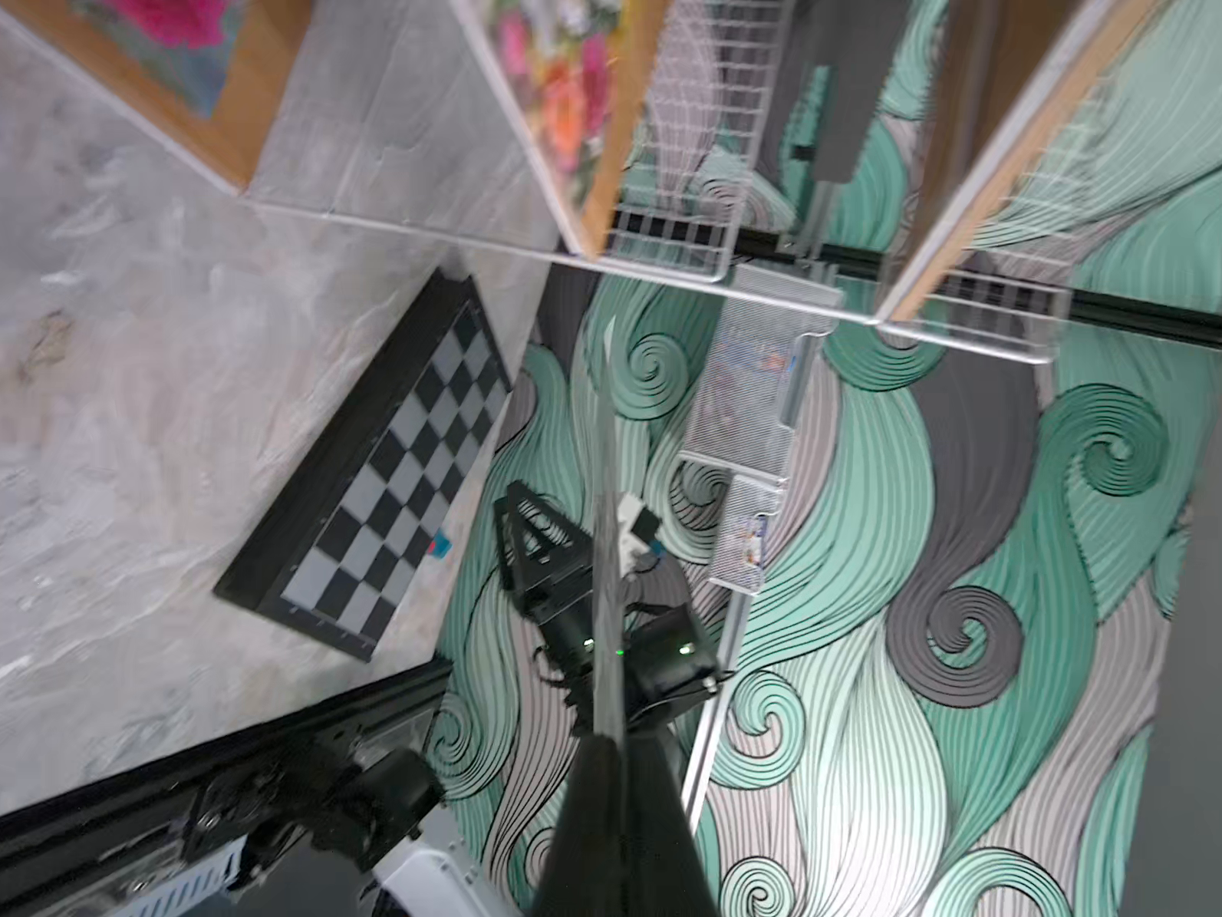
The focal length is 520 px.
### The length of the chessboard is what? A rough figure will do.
353 mm

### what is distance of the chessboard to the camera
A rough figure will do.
487 mm

